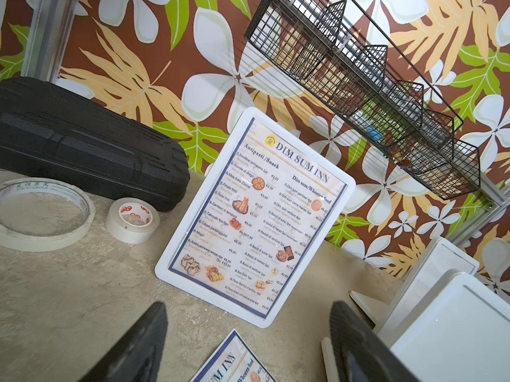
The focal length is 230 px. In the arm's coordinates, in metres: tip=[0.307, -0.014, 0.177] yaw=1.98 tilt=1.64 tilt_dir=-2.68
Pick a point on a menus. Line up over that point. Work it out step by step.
Menus: at (232, 371)
Going straight down, the gripper lands: below the picture
Offset right in the picture ≈ 0.080 m
Offset up in the picture ≈ 0.086 m
Picture right, in the arm's axes = (cos(yaw), sin(yaw)) = (cos(1.98), sin(1.98)) = (-0.398, 0.917)
Picture up, in the arm's axes = (-sin(yaw), cos(yaw)) = (-0.917, -0.398)
Move = offset right · picture right + offset up · picture up = 0.080 · (-0.398, 0.917) + 0.086 · (-0.917, -0.398) = (-0.111, 0.039) m
Target = tip + move = (0.307, -0.014) + (-0.111, 0.039) = (0.196, 0.025) m
Distance to move = √((-0.111)² + 0.039²) = 0.118 m
Lined up to begin with (within 0.02 m)? 0.118 ≥ 0.02, so no
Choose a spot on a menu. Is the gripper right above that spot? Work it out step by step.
Menu: at (266, 208)
Going straight down, the gripper lands: below the picture
Offset right in the picture ≈ 0.041 m
Offset up in the picture ≈ 0.181 m
Picture right, in the arm's axes = (cos(yaw), sin(yaw)) = (cos(1.98), sin(1.98)) = (-0.398, 0.917)
Picture up, in the arm's axes = (-sin(yaw), cos(yaw)) = (-0.917, -0.398)
Move = offset right · picture right + offset up · picture up = 0.041 · (-0.398, 0.917) + 0.181 · (-0.917, -0.398) = (-0.182, -0.034) m
Target = tip + move = (0.307, -0.014) + (-0.182, -0.034) = (0.125, -0.048) m
Distance to move = √((-0.182)² + (-0.034)²) = 0.185 m
Lined up (within 0.02 m)? 0.185 ≥ 0.02, so no
